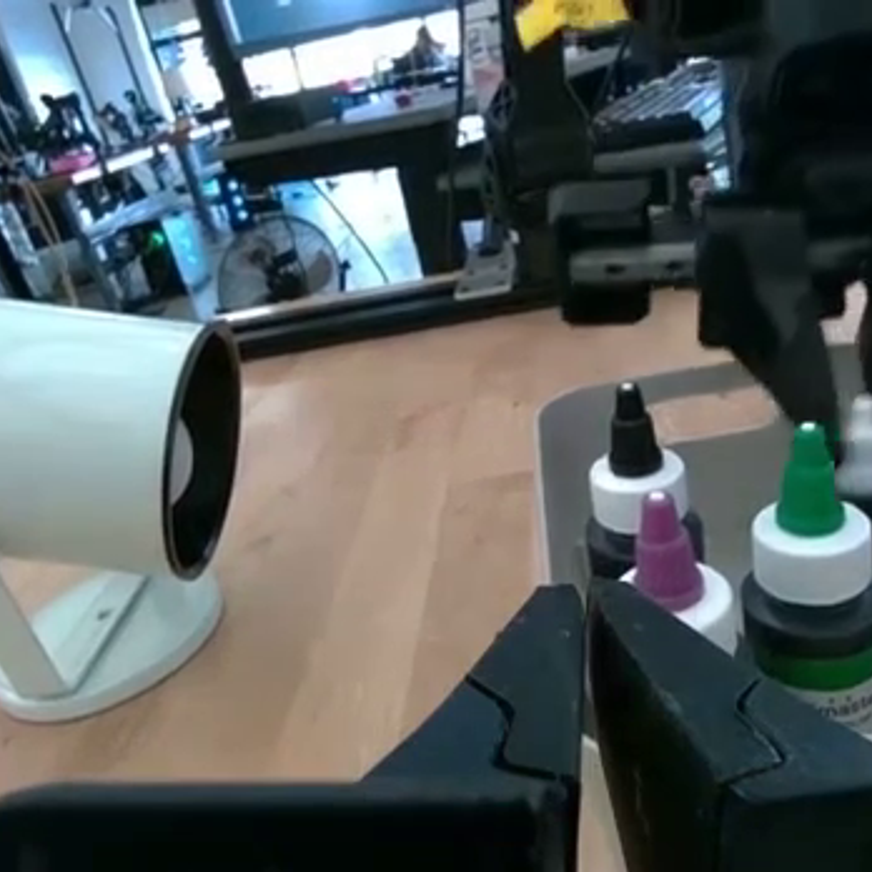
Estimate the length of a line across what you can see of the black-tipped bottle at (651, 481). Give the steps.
Real size ≈ 2.6 cm
Opposite edges: (590, 481), (685, 481)
Size in pixels = 685 − 590 = 95 px
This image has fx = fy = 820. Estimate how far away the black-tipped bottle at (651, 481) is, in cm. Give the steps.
Depth = focal length × real size ÷ size in pixels = 820 × 2.6 ÷ 95 = 22.4 cm
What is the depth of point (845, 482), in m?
0.21
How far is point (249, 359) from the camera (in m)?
0.74
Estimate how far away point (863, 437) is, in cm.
21.9
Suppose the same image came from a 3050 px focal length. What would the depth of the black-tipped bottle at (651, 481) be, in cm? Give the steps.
Depth = focal length × real size ÷ size in pixels = 3050 × 2.6 ÷ 95 = 83.5 cm
